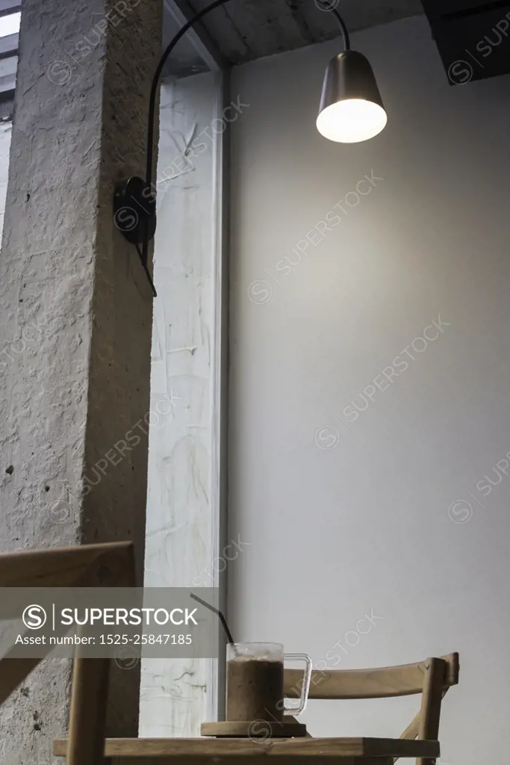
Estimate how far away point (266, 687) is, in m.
1.304
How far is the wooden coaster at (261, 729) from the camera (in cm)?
120.4
